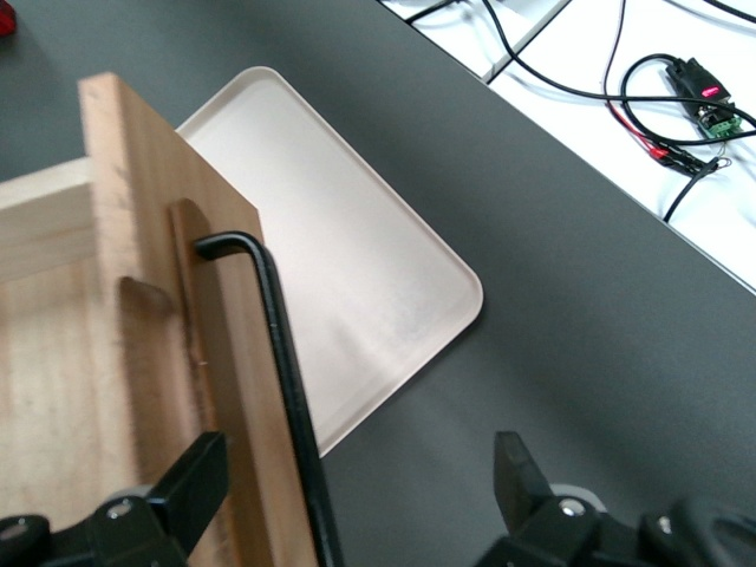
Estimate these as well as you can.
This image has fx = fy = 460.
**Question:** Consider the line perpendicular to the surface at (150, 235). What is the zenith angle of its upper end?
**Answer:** ~89°

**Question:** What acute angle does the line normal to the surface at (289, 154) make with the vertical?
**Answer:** ~1°

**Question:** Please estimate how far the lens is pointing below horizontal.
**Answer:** ~75°

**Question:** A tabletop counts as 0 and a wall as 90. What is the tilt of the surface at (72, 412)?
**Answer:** ~3°

